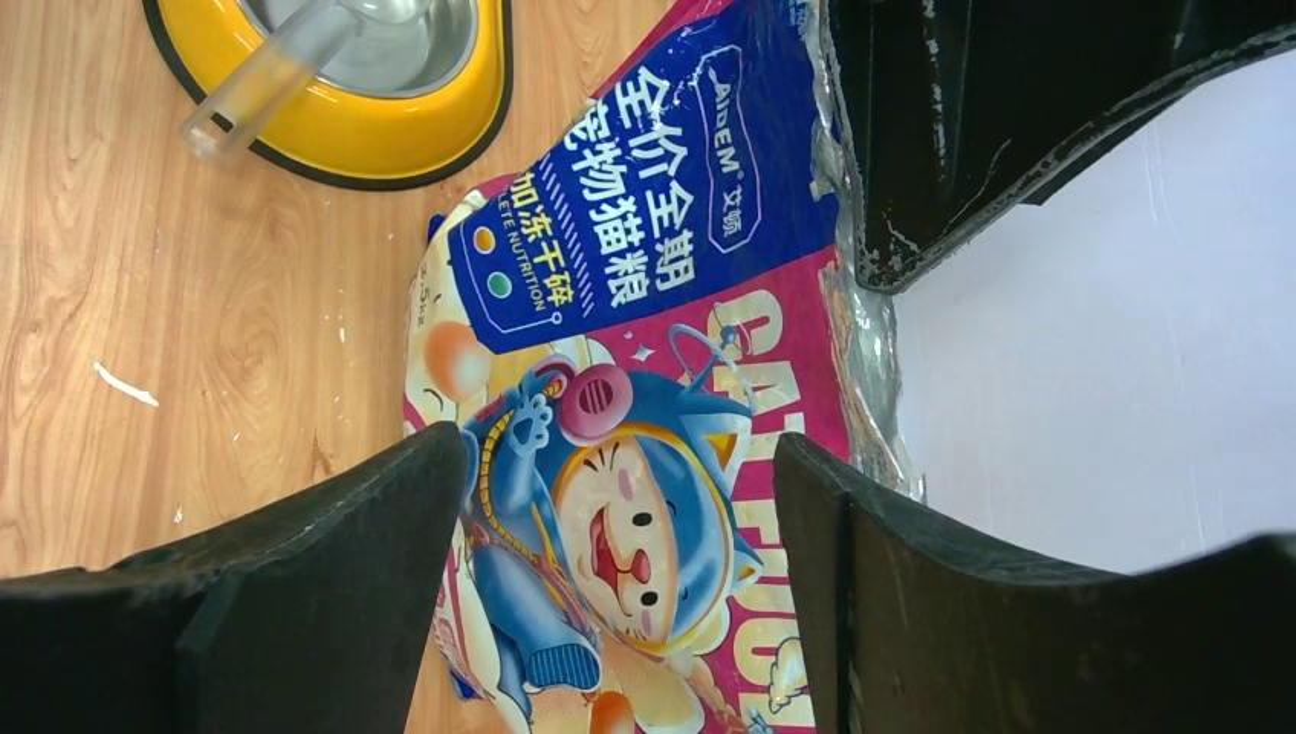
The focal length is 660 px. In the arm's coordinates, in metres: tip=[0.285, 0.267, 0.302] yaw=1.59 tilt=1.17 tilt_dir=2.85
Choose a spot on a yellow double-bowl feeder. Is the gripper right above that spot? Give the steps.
Yellow double-bowl feeder: pixel (366, 133)
Where the gripper would land: (352, 472)
Gap right in the picture ~ -0.013 m (measured parallel to the ground, though from here the point appears right of the landing spot)
Gap up in the picture ~ 0.196 m
Picture right, in the arm's axes = (cos(yaw), sin(yaw)) = (cos(1.59), sin(1.59)) = (-0.019, 1.000)
Picture up, in the arm's axes = (-sin(yaw), cos(yaw)) = (-1.000, -0.019)
Move = gap right * picture right + gap up * picture up = -0.013 * (-0.019, 1.000) + 0.196 * (-1.000, -0.019) = (-0.196, -0.017) m
New position = tip + move = (0.285, 0.267) + (-0.196, -0.017) = (0.089, 0.250) m
Length of the move = sqrt((-0.196)**2 + (-0.017)**2) = 0.197 m
Lined up (within 0.02 m)? 0.197 >= 0.02, so no
